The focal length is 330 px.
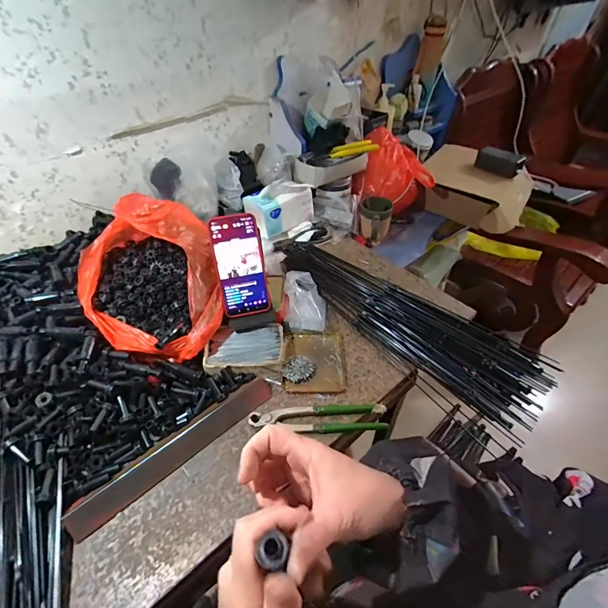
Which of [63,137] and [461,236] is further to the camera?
[461,236]

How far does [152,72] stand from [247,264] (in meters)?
0.454

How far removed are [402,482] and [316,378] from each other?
301mm

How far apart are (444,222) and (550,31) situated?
1726 mm

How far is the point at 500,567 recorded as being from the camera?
24.8 cm

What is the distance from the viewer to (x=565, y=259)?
107.9 cm

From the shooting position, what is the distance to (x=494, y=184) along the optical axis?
1090 mm

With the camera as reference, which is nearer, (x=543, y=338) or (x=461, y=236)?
(x=461, y=236)

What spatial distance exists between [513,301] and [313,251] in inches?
42.86

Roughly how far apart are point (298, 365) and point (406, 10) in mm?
1080

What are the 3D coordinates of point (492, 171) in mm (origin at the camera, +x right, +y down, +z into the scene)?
(631, -444, 1110)

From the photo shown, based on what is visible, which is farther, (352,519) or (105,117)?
(105,117)

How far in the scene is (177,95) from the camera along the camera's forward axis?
0.700 m

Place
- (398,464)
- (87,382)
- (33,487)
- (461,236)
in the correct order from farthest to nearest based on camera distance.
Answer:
(461,236) > (87,382) > (33,487) > (398,464)

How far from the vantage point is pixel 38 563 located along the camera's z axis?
14.18 inches

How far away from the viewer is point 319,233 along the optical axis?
0.863 m

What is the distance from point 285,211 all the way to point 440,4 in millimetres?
894

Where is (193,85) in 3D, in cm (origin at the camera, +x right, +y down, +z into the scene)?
(-23.5, -46.7, 70.9)

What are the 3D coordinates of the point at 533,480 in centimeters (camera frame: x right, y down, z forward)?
(20.8, 16.0, 30.1)

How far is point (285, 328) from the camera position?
60.9cm

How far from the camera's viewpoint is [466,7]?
122.2 cm

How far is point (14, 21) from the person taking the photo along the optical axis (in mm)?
502

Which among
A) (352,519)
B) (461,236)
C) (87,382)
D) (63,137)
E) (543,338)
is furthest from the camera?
(543,338)
